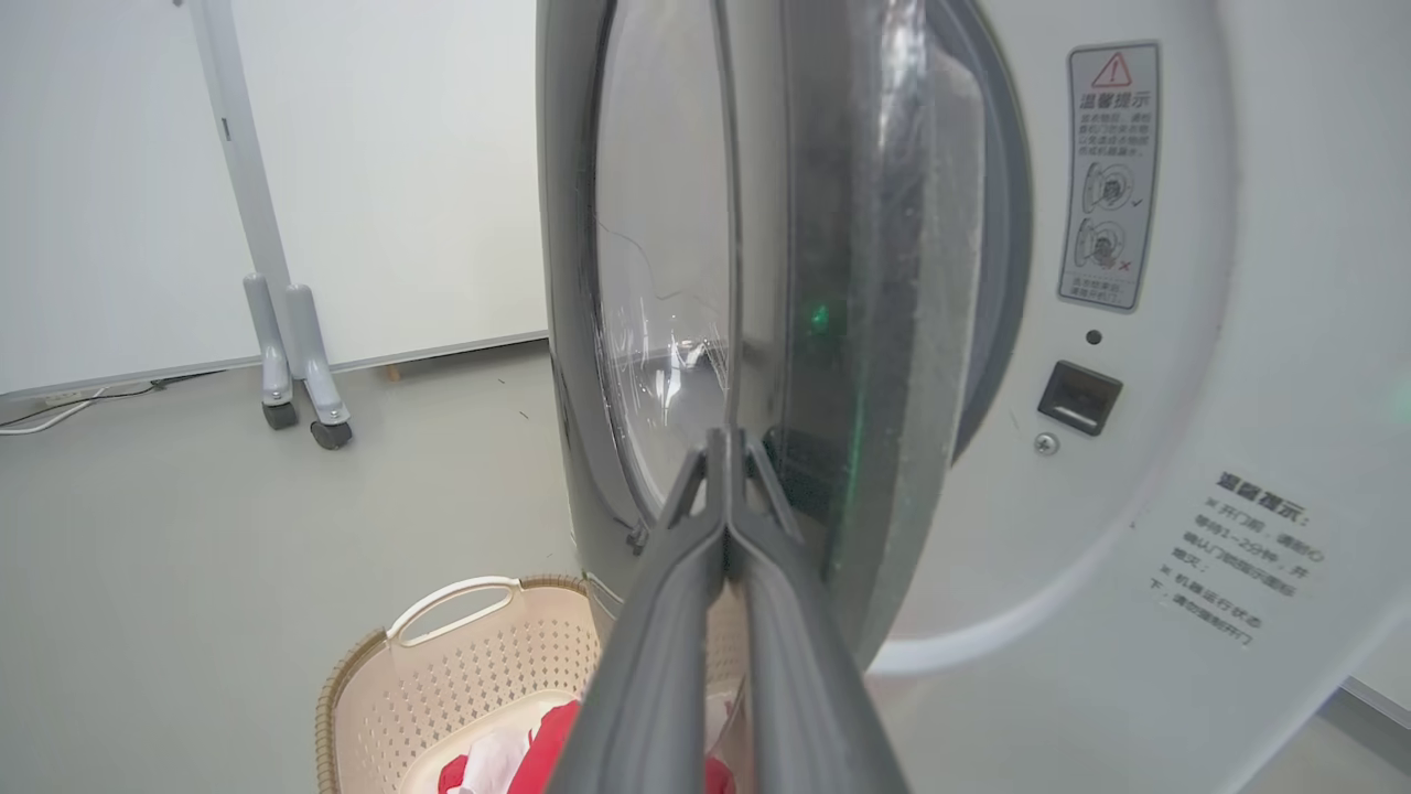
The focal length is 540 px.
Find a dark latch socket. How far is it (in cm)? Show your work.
Position in the image: (1077, 398)
Opposite edges: (1067, 425), (1091, 370)
Apparent span = sqrt((1091 - 1067)^2 + (425 - 370)^2) = 60 px
Actual span ≈ 1.6 cm
Depth = focal length * actual span / apparent span = 540 * 1.6 / 60 = 14.4 cm
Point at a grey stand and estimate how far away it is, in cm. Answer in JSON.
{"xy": [293, 363], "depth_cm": 94.2}
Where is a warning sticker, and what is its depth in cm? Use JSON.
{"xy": [1107, 176], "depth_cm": 13.2}
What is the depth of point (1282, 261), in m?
0.108
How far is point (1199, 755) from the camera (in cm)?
14.0
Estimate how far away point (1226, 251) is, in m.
0.115
